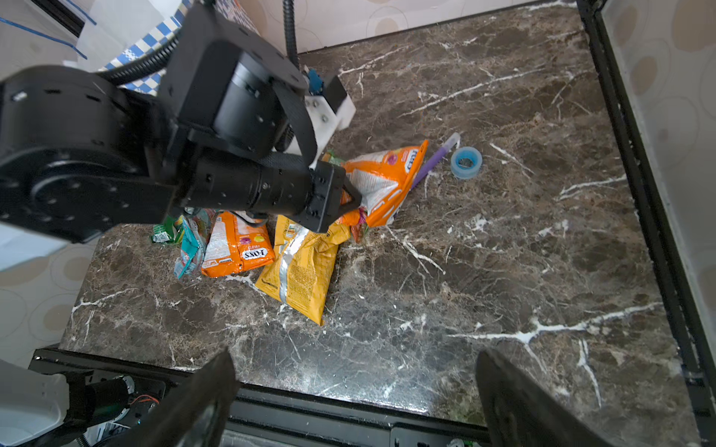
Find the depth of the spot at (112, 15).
~41.6 centimetres
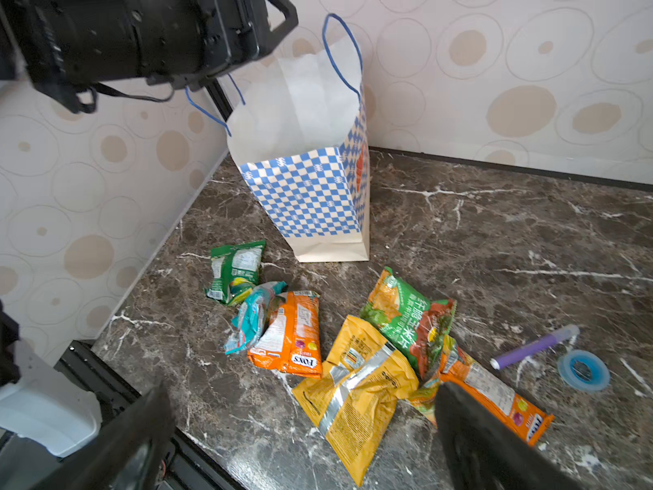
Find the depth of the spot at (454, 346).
~45.1 centimetres
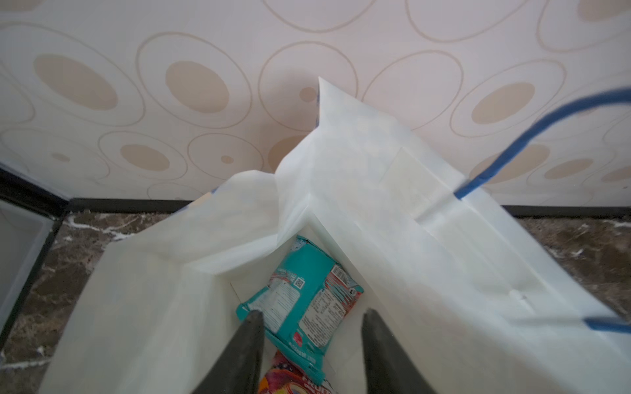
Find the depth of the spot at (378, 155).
~14.8 centimetres
